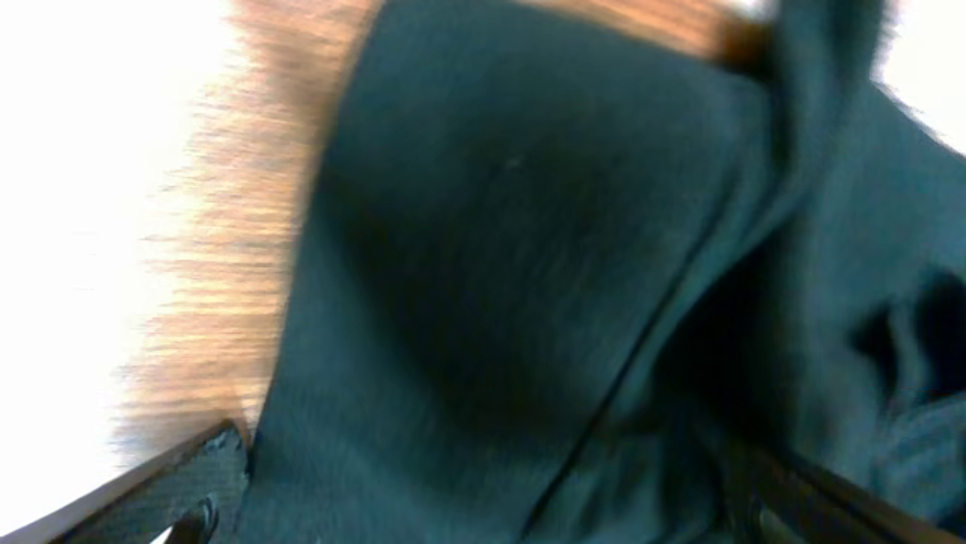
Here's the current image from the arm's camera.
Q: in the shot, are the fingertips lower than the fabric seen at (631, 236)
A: yes
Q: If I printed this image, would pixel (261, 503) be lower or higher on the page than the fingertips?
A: lower
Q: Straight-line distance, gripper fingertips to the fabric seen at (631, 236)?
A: 2.0 inches
